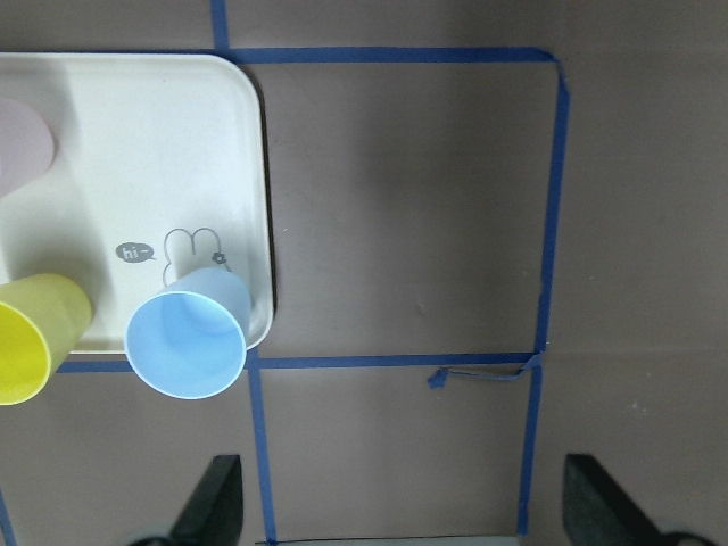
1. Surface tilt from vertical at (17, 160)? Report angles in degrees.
5°.
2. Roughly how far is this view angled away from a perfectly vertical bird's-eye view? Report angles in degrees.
19°.
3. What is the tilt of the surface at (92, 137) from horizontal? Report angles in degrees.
2°.
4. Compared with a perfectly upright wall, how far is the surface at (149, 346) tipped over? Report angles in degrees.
20°.
